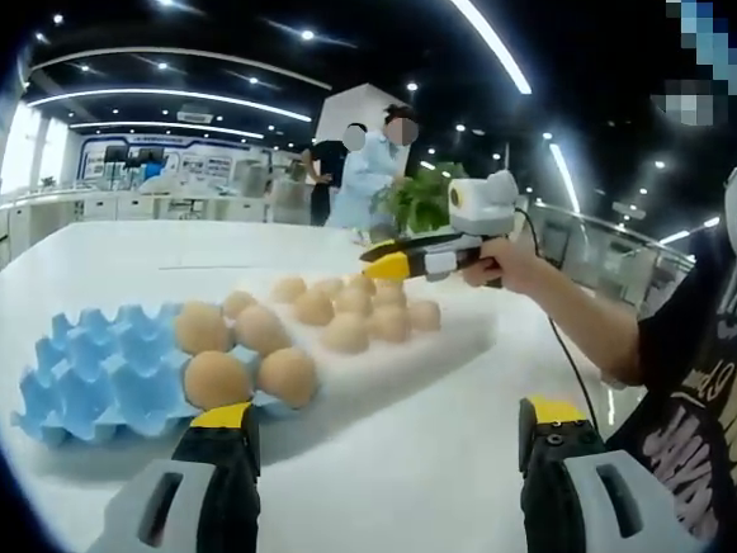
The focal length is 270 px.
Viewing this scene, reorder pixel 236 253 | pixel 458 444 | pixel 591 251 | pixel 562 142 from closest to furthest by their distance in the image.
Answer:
pixel 458 444
pixel 236 253
pixel 562 142
pixel 591 251

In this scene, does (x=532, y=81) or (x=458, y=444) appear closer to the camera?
(x=458, y=444)

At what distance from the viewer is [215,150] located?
15.254 ft

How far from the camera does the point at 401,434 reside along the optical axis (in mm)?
162

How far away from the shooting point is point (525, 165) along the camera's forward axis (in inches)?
152.26

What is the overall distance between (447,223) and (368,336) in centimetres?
63.7

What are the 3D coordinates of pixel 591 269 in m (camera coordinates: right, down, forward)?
(4.467, -0.166, 4.023)

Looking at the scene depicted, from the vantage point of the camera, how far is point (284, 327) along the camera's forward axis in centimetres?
22.1

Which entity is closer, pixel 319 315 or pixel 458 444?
pixel 458 444

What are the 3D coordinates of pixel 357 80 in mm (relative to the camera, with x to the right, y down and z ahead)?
(-217, -2964, 3278)

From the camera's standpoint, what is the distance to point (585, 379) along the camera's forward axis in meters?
0.246

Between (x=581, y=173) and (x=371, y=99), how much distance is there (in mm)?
3621

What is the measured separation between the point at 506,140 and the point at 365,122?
2258 millimetres

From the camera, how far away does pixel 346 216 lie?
1.304m

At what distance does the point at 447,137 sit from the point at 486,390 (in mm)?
4692

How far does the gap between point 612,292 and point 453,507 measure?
5914 millimetres

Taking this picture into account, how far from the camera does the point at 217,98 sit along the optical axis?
3.639 m

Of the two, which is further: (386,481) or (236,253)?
(236,253)

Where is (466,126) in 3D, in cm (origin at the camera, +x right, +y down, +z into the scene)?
(151.4, -240.1, 358.2)

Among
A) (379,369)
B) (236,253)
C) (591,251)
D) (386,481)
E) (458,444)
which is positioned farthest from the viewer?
(591,251)

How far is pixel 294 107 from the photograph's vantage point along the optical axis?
4.081m

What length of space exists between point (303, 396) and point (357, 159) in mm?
1207

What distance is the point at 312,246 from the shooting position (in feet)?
2.566
